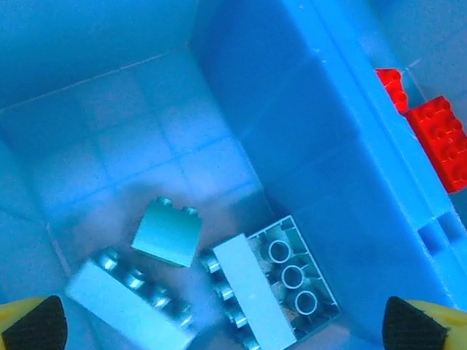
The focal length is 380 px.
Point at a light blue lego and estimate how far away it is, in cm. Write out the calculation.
Pixel: (168, 233)
Edge pixels: (142, 220), (197, 242)
Size in the image = sqrt((197 - 142)^2 + (242 - 220)^2) = 59 px
Actual size: about 3.1 cm
Depth = focal length * actual size / size in the image = 380 * 3.1 / 59 = 20.0 cm
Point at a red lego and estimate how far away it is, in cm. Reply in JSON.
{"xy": [458, 165], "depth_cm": 26.1}
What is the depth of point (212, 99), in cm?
25.2
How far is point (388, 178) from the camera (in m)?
0.143
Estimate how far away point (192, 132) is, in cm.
24.5
